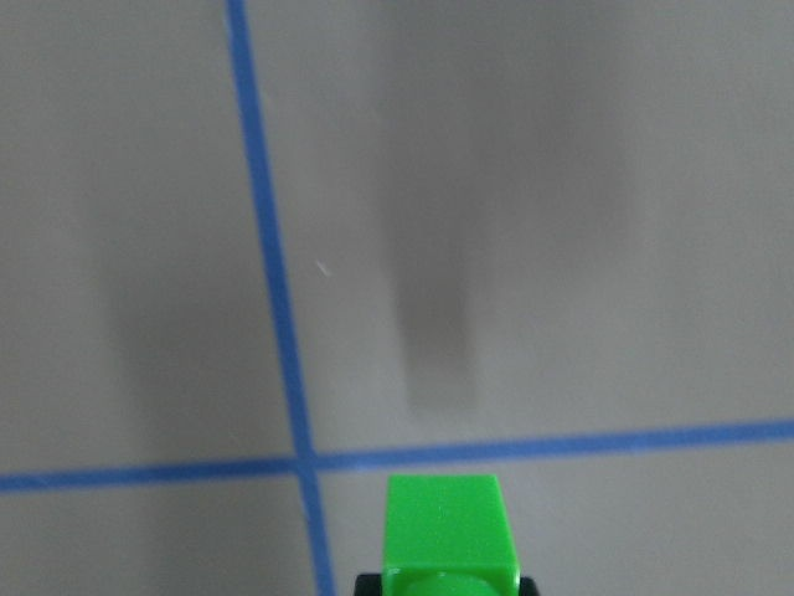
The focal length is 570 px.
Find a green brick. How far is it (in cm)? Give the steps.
Location: (448, 545)
Opposite edges: (385, 535), (510, 535)
Span in the image = 510 - 385 = 125 px
Actual span ≈ 3.3 cm
Depth = focal length · actual span / span in the image = 570 · 3.3 / 125 = 15.0 cm
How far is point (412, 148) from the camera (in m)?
0.260
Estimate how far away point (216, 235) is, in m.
0.273
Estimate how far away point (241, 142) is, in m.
0.264
